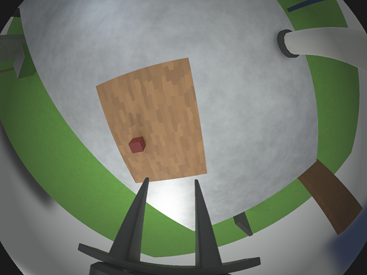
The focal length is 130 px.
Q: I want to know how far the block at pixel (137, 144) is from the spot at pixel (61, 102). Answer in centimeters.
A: 32.0 cm.
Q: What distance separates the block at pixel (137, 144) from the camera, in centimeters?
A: 32.6 cm.
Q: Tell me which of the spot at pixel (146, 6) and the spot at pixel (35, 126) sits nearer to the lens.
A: The spot at pixel (146, 6).
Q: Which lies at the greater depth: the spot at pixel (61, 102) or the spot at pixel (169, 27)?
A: The spot at pixel (61, 102).
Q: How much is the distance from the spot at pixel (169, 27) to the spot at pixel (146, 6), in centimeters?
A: 9.3 cm.
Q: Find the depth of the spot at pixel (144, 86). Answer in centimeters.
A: 29.4 cm.
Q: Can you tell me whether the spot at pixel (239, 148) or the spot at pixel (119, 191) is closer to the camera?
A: The spot at pixel (239, 148).
